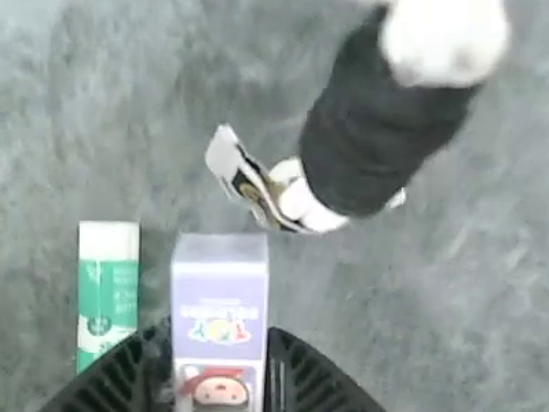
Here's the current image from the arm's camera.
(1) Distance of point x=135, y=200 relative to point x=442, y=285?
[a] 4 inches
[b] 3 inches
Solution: [a]
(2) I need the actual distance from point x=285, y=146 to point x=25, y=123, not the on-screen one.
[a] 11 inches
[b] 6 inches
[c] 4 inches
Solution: [c]
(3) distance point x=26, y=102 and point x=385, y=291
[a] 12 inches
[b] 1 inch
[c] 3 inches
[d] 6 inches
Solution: [d]
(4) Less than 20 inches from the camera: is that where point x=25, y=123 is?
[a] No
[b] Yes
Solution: [b]
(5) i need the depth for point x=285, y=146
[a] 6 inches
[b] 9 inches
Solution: [b]
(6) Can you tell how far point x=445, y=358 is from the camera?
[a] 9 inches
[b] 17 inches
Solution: [a]
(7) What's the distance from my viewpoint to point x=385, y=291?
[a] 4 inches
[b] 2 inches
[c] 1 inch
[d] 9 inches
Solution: [d]
